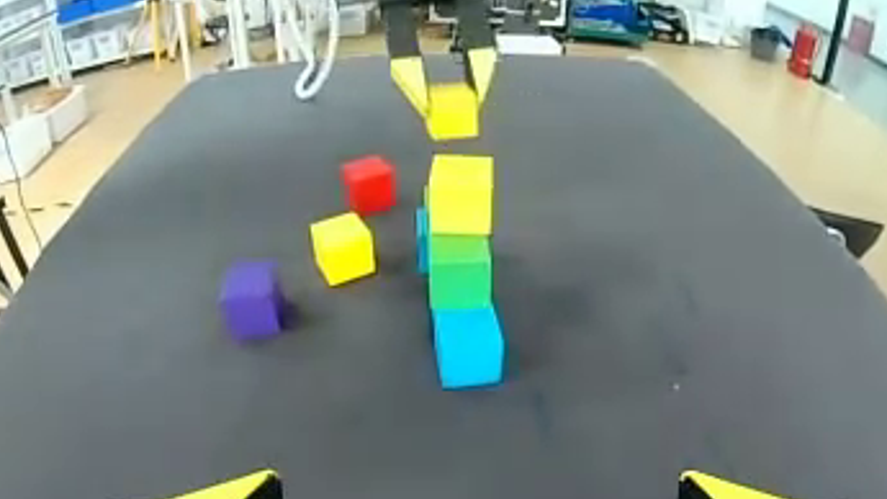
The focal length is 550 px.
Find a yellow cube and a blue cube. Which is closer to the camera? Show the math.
Yellow cube: at (343, 243), depth ≈ 31.6 cm
Blue cube: at (469, 340), depth ≈ 26.1 cm
Comparison: 26.1 < 31.6
Closer: blue cube
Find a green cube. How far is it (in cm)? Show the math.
Position in the image: (458, 258)
Edge pixels: (458, 235), (458, 307)
Apparent size = 307 - 235 = 72 px
Physical size ≈ 3.5 cm
Depth = focal length × physical size / apparent size = 550 × 3.5 / 72 = 26.7 cm
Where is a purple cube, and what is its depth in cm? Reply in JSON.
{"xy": [253, 297], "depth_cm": 27.3}
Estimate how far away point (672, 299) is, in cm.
33.4
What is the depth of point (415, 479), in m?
0.229
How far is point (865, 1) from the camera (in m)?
3.262
